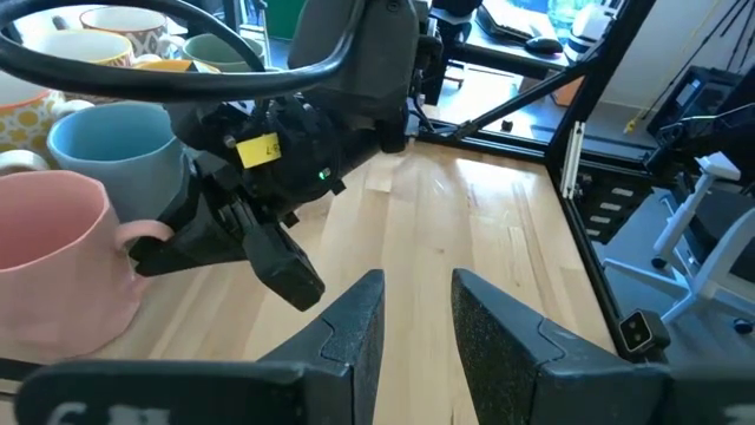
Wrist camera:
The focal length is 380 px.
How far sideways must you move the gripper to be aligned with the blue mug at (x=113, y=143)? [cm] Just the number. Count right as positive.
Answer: -23.9
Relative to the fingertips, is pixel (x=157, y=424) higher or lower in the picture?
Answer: lower
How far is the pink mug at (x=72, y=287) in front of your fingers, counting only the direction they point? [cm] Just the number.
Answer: 9.5
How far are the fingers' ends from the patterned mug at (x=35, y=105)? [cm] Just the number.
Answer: 34.0
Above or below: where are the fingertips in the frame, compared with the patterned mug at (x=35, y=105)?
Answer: below
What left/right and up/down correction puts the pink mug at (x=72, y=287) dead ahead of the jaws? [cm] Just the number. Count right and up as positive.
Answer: (-18.9, -5.8)
